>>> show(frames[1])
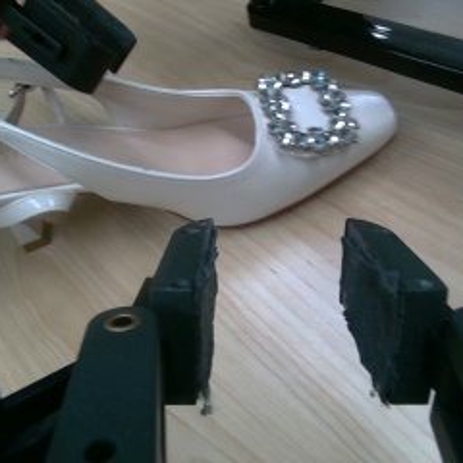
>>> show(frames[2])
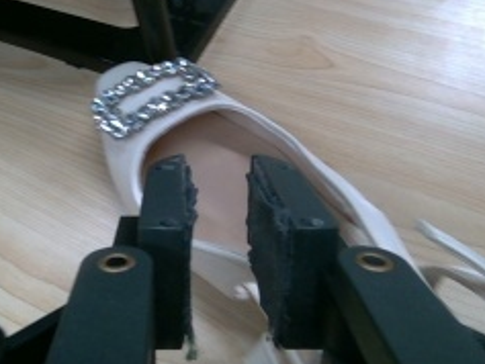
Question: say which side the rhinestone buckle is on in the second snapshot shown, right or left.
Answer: left

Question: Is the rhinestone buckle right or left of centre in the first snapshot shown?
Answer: right

